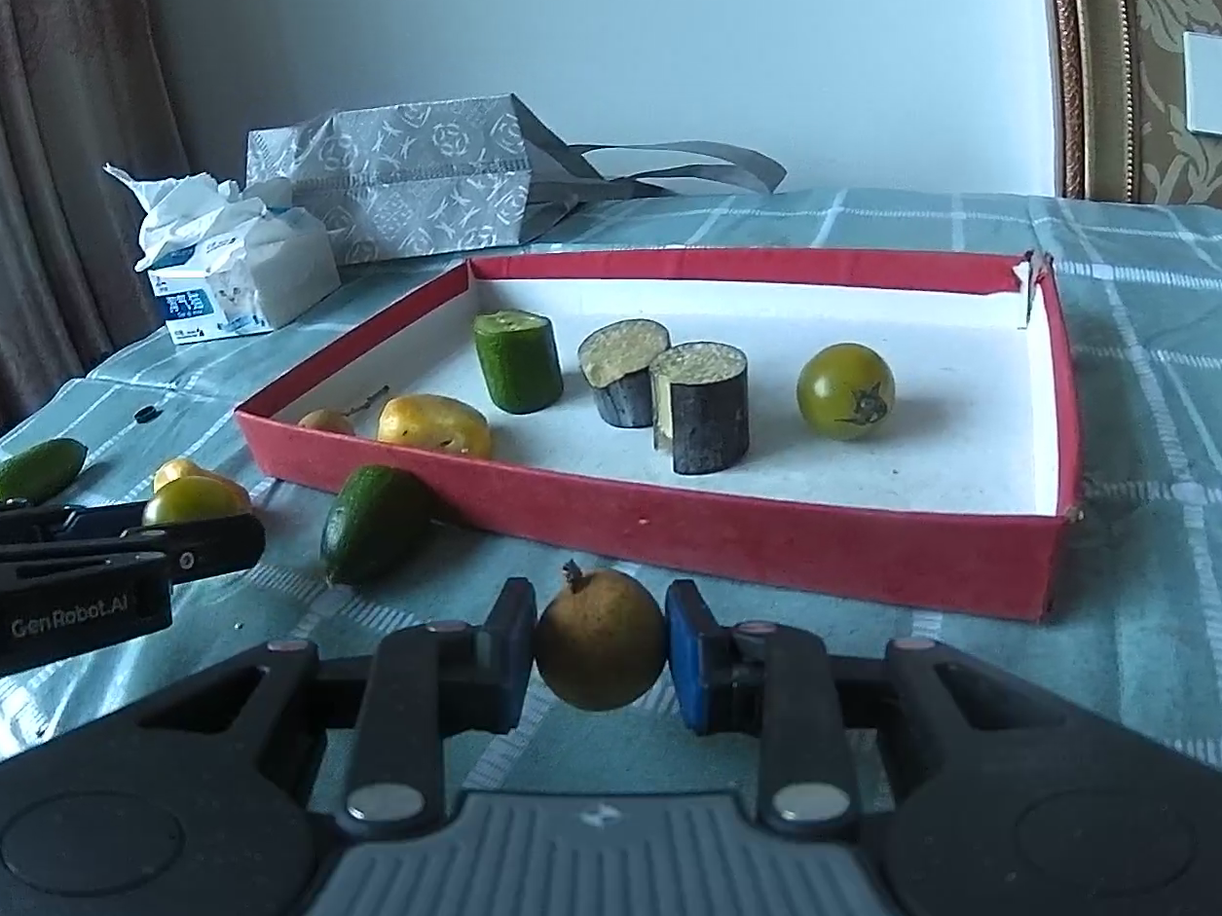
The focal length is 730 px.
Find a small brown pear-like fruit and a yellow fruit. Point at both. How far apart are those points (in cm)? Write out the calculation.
Small brown pear-like fruit: pixel (600, 643), depth ≈ 12.0 cm
Yellow fruit: pixel (442, 424), depth ≈ 26.5 cm
Difference in the image plane ≈ 6.8 cm
Depth difference = 26.5 − 12.0 = 14.5 cm
Distance = √(difference in the image plane² + depth difference²) = √(6.8² + 14.5²) = 16.0 cm
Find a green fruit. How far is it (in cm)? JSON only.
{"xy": [848, 384], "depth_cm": 23.3}
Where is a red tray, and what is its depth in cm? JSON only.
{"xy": [945, 517], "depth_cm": 15.6}
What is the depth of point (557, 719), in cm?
17.2
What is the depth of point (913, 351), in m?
0.292
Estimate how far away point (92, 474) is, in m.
0.352
